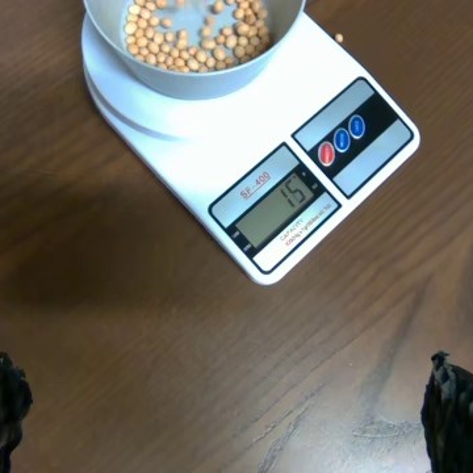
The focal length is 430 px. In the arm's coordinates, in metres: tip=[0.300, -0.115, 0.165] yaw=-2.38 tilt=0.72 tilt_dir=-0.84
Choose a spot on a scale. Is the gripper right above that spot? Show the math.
Scale: at (271, 157)
Spot straight below the gripper: (217, 363)
Offset right in the image ≈ 0.032 m
Offset up in the image ≈ 0.127 m
Image right, in the arm's axes = (cos(yaw), sin(yaw)) = (cos(-2.38), sin(-2.38)) = (-0.724, -0.690)
Image up, in the arm's axes = (-sin(yaw), cos(yaw)) = (0.690, -0.724)
Move = offset right × image right + offset up × image up = 0.032 × (-0.724, -0.690) + 0.127 × (0.690, -0.724) = (0.064, -0.114) m
Target = tip + move = (0.300, -0.115) + (0.064, -0.114) = (0.364, -0.229) m
Distance to move = √(0.064² + (-0.114)²) = 0.131 m
Lined up (within 0.02 m)? 0.131 ≥ 0.02, so no
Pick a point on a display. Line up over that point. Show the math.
Display: at (292, 196)
Spot straight below the gripper: (217, 363)
Offset right in the image ≈ 0.045 m
Offset up in the image ≈ 0.102 m
Image right, in the arm's axes = (cos(yaw), sin(yaw)) = (cos(-2.38), sin(-2.38)) = (-0.724, -0.690)
Image up, in the arm's axes = (-sin(yaw), cos(yaw)) = (0.690, -0.724)
Move = offset right × image right + offset up × image up = 0.045 × (-0.724, -0.690) + 0.102 × (0.690, -0.724) = (0.038, -0.105) m
Target = tip + move = (0.300, -0.115) + (0.038, -0.105) = (0.338, -0.220) m
Distance to move = √(0.038² + (-0.105)²) = 0.112 m
Lined up before moving (within 0.02 m)? 0.112 ≥ 0.02, so no
